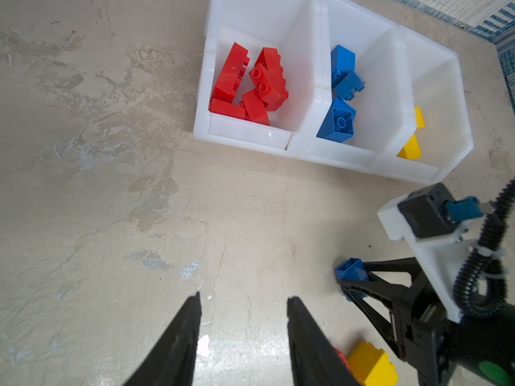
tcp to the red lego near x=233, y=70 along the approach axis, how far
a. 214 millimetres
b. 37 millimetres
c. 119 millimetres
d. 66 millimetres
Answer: a. 214 millimetres
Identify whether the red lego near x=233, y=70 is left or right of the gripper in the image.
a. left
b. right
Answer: a. left
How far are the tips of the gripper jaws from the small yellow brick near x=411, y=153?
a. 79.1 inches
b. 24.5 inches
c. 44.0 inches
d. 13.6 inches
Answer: d. 13.6 inches
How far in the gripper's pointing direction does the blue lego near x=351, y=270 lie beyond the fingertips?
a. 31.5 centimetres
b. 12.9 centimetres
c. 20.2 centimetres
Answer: b. 12.9 centimetres
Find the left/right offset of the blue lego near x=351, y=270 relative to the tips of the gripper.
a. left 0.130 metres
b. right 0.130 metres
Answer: b. right 0.130 metres
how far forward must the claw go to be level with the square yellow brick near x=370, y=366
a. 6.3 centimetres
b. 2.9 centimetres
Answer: a. 6.3 centimetres
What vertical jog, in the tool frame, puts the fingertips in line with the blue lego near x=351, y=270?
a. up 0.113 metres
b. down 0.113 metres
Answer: b. down 0.113 metres
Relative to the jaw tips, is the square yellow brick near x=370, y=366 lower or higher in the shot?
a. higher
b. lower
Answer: b. lower
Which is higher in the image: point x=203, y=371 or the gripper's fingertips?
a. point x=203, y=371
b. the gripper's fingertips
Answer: b. the gripper's fingertips
